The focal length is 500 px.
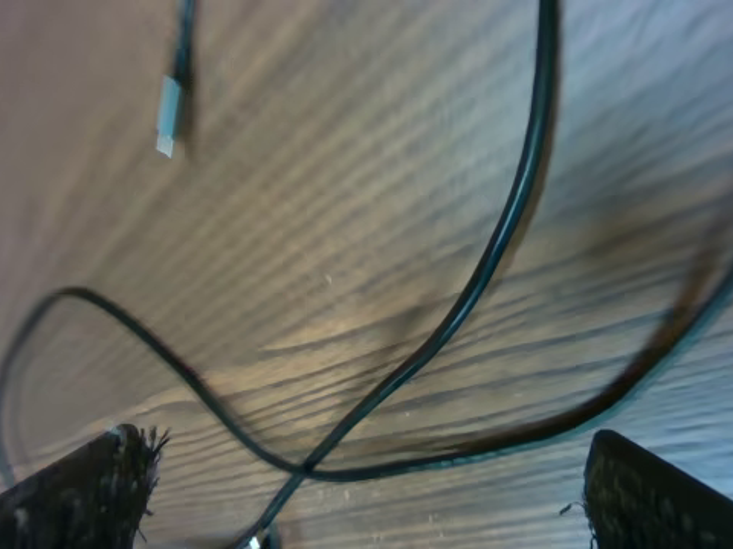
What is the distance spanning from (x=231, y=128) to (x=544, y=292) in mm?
129

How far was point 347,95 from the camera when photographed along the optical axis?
0.544ft

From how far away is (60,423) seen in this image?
286mm

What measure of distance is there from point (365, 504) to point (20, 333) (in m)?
0.23

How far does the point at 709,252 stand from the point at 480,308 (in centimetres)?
6.4

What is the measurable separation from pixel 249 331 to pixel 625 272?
0.14 meters

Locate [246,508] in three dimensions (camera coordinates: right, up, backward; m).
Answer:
(-0.055, -0.108, -0.228)

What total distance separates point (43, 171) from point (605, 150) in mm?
256

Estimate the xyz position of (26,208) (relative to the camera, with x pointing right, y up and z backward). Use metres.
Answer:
(-0.179, 0.035, -0.262)

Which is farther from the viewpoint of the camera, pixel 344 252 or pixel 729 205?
pixel 344 252

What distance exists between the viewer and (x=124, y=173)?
22.3cm

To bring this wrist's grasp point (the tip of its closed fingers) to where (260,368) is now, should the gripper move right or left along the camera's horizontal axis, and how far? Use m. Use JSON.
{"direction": "left", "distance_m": 0.046}

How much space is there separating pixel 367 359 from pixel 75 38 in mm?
193

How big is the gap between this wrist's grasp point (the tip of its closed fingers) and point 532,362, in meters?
0.08

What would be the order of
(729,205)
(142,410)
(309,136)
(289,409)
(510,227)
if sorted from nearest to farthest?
(729,205) < (510,227) < (309,136) < (289,409) < (142,410)

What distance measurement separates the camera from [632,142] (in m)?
0.13

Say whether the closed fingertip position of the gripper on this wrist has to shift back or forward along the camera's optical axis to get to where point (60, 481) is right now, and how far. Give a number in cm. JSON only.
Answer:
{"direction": "back", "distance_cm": 2.3}

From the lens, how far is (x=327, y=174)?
6.90 inches

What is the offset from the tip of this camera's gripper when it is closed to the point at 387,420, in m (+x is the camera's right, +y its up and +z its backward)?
(0.006, -0.020, -0.088)

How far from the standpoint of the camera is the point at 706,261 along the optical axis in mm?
128

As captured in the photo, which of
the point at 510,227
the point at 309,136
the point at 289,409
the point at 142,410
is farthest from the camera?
the point at 142,410

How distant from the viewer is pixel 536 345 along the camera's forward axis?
15.3cm

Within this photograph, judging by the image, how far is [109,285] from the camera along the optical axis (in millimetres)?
243

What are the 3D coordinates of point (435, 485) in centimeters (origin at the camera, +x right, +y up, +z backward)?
(2.5, -7.7, -17.9)

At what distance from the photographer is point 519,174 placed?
145 mm

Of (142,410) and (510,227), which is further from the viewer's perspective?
(142,410)

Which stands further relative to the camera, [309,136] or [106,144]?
[106,144]
